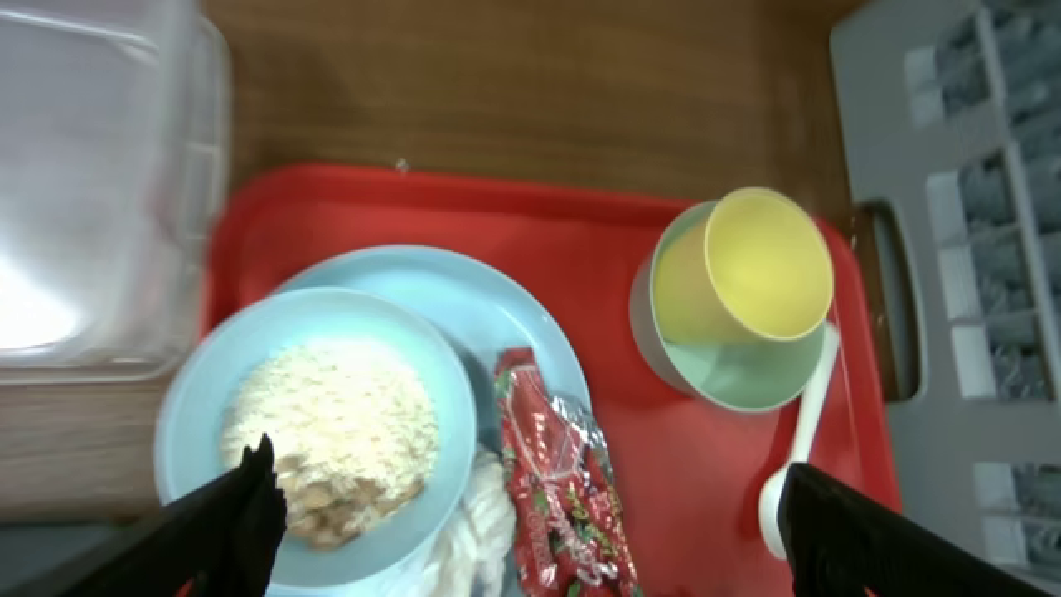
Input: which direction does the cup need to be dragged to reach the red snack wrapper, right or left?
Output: left
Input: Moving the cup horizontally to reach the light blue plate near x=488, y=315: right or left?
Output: left
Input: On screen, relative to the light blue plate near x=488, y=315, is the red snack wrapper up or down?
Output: down
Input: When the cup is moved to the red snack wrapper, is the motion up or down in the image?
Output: down
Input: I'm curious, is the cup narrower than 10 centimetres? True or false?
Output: True
